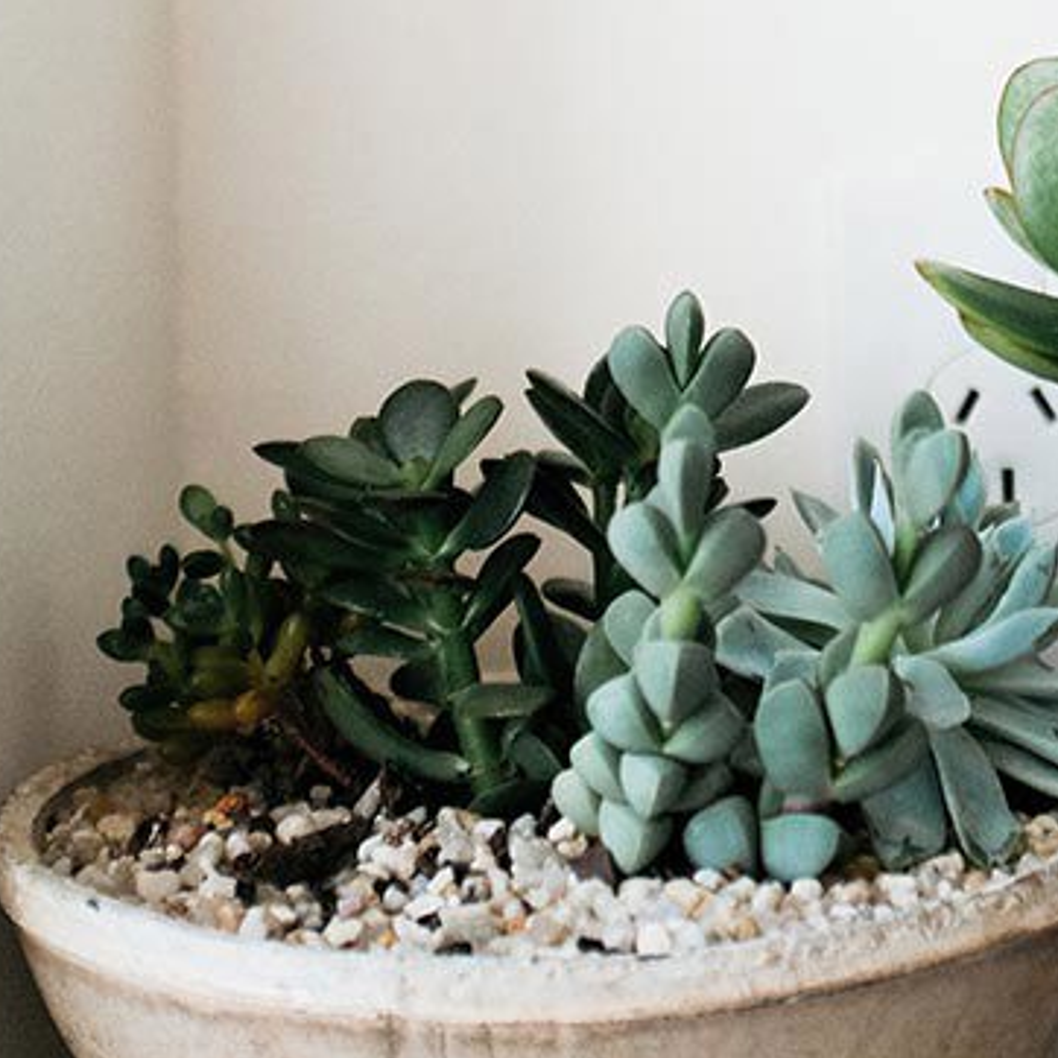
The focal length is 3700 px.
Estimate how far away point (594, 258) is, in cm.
73.5
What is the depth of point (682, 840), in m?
0.622
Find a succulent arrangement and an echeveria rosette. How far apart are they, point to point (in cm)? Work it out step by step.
Succulent arrangement: at (644, 629), depth ~ 61.8 cm
Echeveria rosette: at (930, 670), depth ~ 60.6 cm
Gap across the image ~ 4.8 cm
Depth gap = 61.8 - 60.6 = 1.2 cm
Straight-line distance = sqrt(gap across the image**2 + depth gap**2) = sqrt(4.8**2 + 1.2**2) = 4.9 cm
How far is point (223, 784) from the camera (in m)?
0.663
